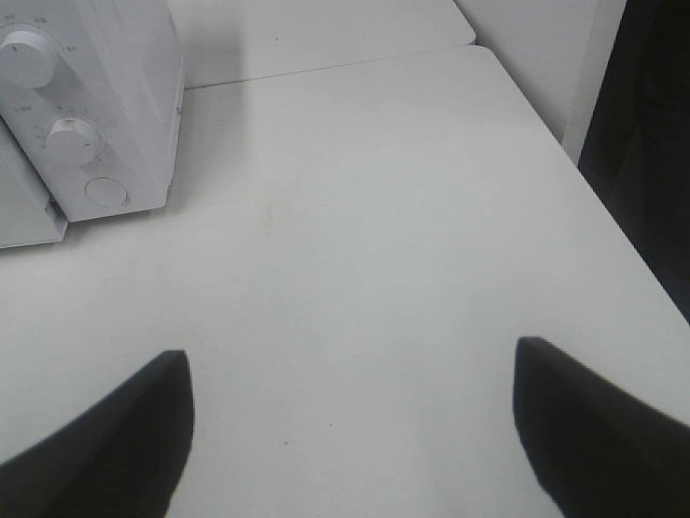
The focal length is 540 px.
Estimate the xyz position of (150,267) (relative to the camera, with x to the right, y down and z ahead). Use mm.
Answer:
(-177, 25, 494)

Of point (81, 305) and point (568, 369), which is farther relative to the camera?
point (81, 305)

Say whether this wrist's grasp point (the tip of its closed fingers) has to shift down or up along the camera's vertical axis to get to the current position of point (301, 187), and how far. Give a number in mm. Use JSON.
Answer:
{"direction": "up", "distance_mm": 85}

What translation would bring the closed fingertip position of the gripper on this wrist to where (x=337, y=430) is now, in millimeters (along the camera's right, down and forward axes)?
(-5, 100, 252)

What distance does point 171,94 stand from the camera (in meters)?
0.617

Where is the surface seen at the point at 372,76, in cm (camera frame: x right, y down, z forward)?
(3.5, -20.9, 68.9)

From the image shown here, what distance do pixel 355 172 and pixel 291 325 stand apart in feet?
0.642

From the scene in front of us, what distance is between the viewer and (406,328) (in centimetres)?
42.4

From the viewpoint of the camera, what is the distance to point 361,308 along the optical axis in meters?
0.442

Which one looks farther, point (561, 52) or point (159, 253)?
point (561, 52)

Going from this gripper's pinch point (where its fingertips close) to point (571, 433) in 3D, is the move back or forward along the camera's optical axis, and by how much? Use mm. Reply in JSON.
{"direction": "back", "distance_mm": 24}

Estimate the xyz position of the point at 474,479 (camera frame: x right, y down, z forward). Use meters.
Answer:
(0.082, 0.151, 0.343)

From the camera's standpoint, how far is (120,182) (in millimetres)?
496

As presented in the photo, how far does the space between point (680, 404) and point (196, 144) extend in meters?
0.518

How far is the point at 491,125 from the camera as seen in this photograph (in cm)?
59.7

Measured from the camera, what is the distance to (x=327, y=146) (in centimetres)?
59.7

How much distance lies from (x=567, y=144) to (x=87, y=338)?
0.530 meters

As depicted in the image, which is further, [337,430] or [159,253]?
[159,253]

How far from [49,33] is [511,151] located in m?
0.427

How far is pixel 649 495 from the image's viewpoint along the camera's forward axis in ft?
0.240

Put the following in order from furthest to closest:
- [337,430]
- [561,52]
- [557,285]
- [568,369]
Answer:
[561,52] > [557,285] > [337,430] > [568,369]

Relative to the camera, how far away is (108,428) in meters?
0.084

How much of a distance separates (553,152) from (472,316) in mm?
228

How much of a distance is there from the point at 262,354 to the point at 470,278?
18.2 cm

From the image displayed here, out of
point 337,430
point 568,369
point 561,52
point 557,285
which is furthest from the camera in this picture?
point 561,52

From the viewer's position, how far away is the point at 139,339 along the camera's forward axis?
440 mm

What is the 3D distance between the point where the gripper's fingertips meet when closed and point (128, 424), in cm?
4.8
